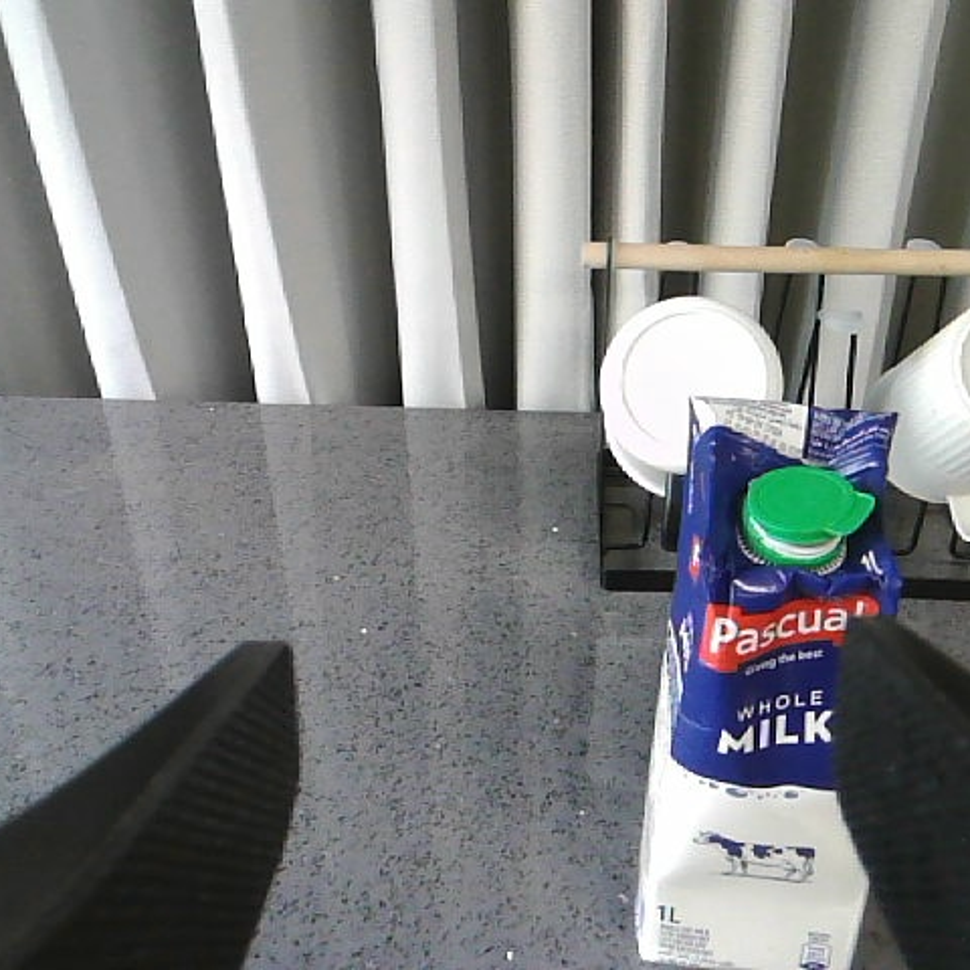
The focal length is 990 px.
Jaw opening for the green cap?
3.0 cm.

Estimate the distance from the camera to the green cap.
27.6 cm.

